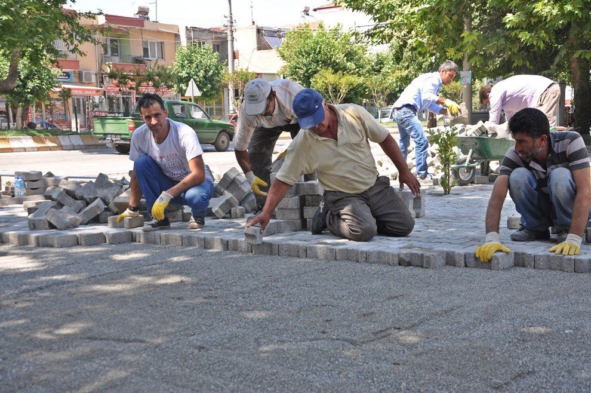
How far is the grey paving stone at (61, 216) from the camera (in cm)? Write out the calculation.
Endpoints: (47, 220), (78, 215)
Actual size ≈ 32.9 cm
Apparent size = √((78 - 47)² + (220 - 215)²) = 31 px
Focal length ≈ 680 px
Distance = focal length · actual size / apparent size = 680 · 32.9 / 31 = 721.7 cm
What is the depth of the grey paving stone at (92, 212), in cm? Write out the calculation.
Endpoints: (81, 223), (105, 204)
Actual size ≈ 33.1 cm
Apparent size = √((105 - 81)² + (223 - 204)²) = 31 px
Distance = focal length · actual size / apparent size = 680 · 33.1 / 31 = 726.1 cm
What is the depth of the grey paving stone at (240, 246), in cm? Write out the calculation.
Endpoints: (228, 243), (252, 247)
Actual size ≈ 21.6 cm
Apparent size = √((252 - 228)² + (247 - 243)²) = 24 px
Distance = focal length · actual size / apparent size = 680 · 21.6 / 24 = 612.0 cm
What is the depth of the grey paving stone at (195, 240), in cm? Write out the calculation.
Endpoints: (182, 240), (204, 241)
Actual size ≈ 20.5 cm
Apparent size = √((204 - 182)² + (241 - 240)²) = 22 px
Distance = focal length · actual size / apparent size = 680 · 20.5 / 22 = 633.6 cm
